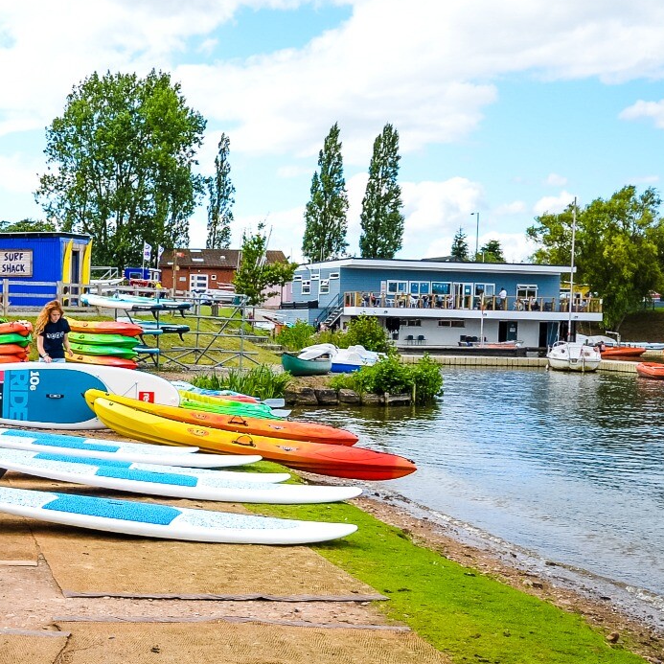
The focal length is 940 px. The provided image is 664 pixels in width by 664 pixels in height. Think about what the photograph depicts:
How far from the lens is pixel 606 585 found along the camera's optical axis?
10958mm

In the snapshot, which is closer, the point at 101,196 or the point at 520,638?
the point at 520,638

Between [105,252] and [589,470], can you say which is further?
[105,252]

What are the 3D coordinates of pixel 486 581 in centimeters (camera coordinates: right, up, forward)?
(156, -252, 960)

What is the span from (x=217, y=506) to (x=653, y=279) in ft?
219

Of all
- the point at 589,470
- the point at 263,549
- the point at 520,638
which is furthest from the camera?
the point at 589,470

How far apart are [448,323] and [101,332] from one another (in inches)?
1609

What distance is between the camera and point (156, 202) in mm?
62830

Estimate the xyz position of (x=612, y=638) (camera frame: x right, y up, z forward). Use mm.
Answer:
(2454, -2676, 8281)

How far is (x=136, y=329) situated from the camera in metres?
25.4

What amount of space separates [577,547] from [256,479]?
14.9ft

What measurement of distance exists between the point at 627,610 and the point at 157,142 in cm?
5645

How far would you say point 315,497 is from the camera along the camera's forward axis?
12.0m

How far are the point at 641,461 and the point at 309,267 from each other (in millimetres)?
47905

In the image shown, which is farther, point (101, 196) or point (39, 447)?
point (101, 196)

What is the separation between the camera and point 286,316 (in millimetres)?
65103

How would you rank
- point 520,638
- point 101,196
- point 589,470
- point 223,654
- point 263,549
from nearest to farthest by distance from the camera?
point 223,654 < point 520,638 < point 263,549 < point 589,470 < point 101,196

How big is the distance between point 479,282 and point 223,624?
2275 inches

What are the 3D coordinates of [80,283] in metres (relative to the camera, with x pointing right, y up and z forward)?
(-10.60, 2.07, 39.68)

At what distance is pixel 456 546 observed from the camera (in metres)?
11.7

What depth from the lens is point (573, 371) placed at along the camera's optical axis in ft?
170

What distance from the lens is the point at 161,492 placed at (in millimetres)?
11053

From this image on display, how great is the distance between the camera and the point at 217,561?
334 inches
